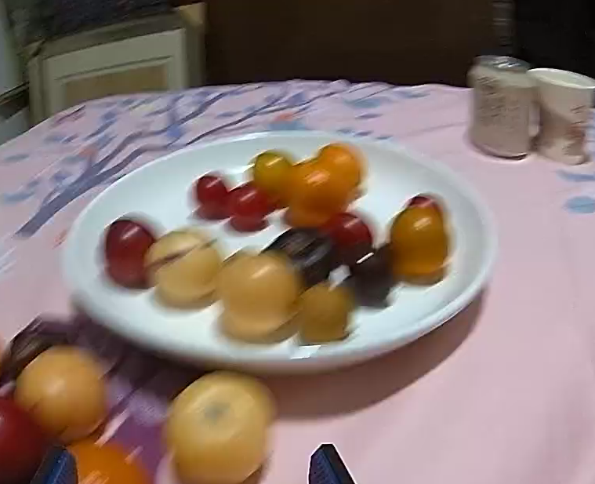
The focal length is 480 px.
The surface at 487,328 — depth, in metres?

Depth: 0.239 m.

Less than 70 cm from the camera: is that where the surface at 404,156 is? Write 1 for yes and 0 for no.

1

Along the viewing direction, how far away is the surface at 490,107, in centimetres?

The camera is 42.3 cm from the surface at 490,107.

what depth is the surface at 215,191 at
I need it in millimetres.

325 mm or so.

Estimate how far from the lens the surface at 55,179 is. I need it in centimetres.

45.7 cm from the camera.

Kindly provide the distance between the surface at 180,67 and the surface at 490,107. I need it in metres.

Straight line: 1.120 m.

